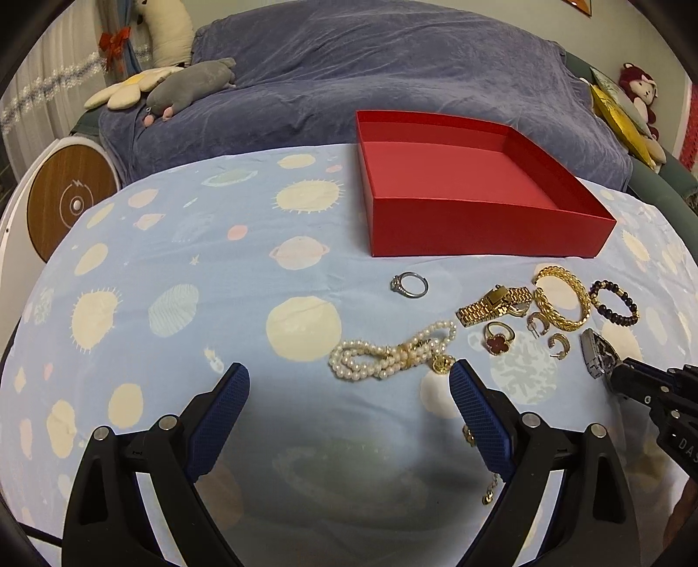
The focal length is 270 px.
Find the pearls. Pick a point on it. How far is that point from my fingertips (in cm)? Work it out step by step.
Where the fingertips would meet: at (350, 363), depth ~ 13.1 cm
Pearls: at (388, 356), depth ~ 13.4 cm
Ahead = object depth - fingertip depth = 13.4 - 13.1 = 0.3 cm
Right of the fingertips ~ 2.0 cm
Down from the fingertips ~ -0.3 cm
Straight-line distance = sqrt(ahead**2 + right**2 + down**2) = sqrt(0.3**2 + 2.0**2 + (-0.3)**2) = 2.0 cm
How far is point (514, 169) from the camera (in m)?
0.297
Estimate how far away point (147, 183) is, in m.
0.304
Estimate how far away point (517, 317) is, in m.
0.157
